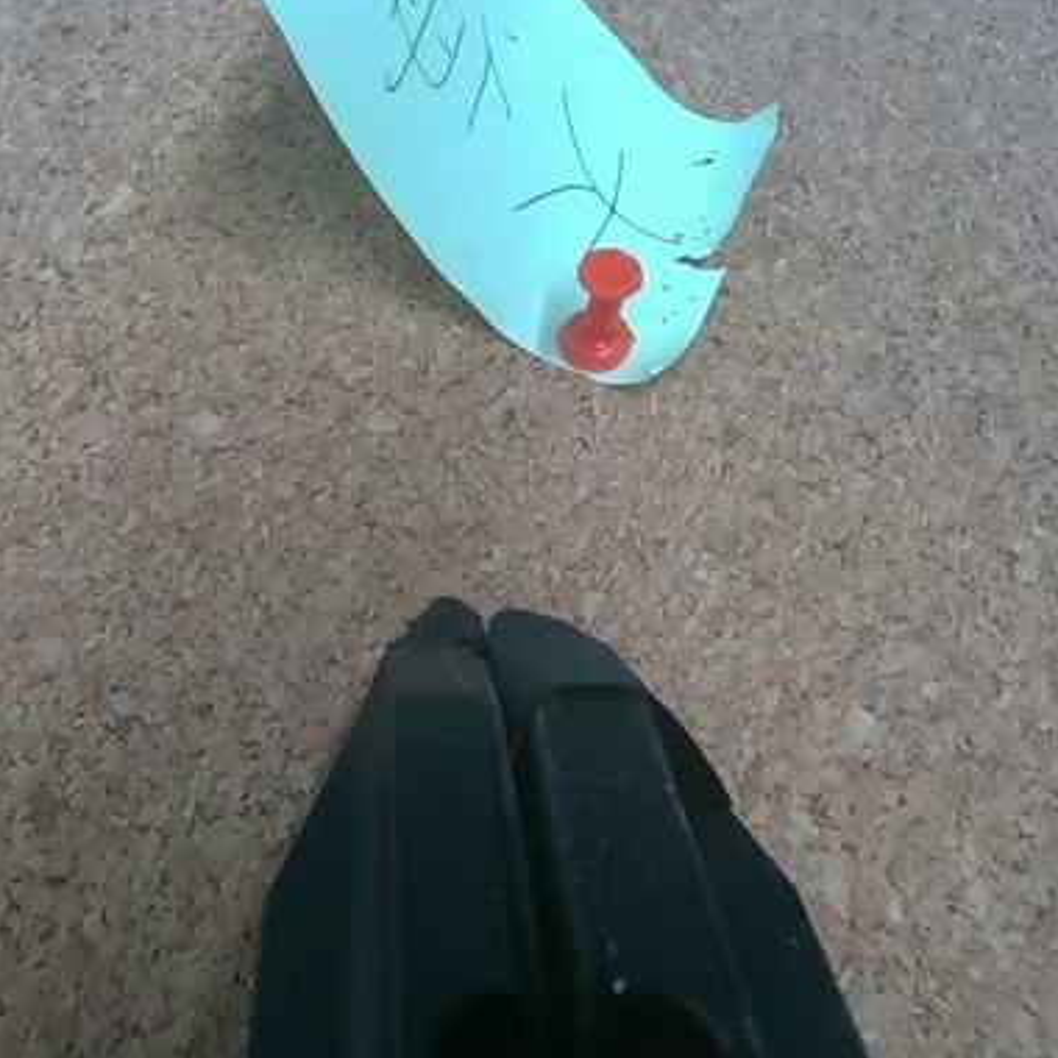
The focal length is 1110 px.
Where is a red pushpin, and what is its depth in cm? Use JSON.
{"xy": [597, 341], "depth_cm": 12.3}
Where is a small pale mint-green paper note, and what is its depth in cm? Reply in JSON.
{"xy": [502, 123], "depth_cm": 13.4}
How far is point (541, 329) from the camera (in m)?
0.127
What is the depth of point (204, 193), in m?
0.135
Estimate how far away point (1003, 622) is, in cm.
11.2
